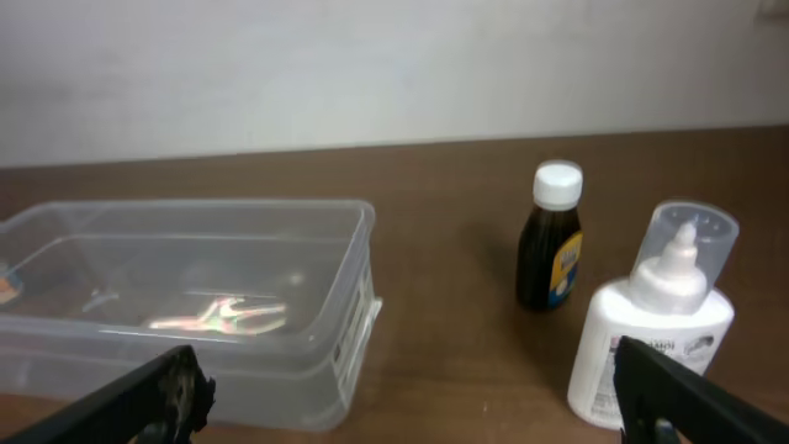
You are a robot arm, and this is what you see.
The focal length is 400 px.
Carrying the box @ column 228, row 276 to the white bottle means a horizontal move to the right in the frame.
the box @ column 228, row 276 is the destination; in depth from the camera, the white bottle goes farther
